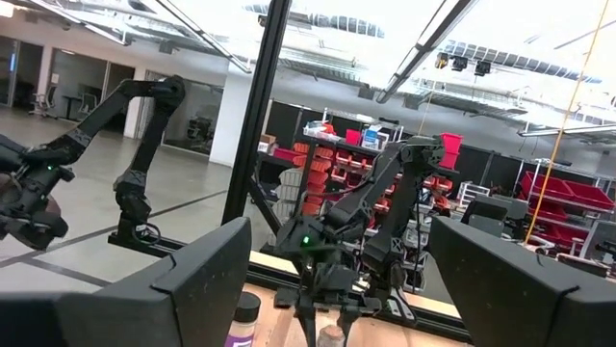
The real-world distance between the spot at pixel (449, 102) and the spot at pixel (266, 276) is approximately 4.88 m.
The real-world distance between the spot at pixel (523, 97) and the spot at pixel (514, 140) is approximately 0.73 m.
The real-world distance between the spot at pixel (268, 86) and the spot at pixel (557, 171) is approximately 5.43 m.
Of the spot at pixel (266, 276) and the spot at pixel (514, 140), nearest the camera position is the spot at pixel (266, 276).
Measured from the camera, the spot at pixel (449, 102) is 4.82 m away.
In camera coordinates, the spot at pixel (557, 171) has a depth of 4.58 m.
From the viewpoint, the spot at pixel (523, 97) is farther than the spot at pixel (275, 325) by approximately 3.82 m.
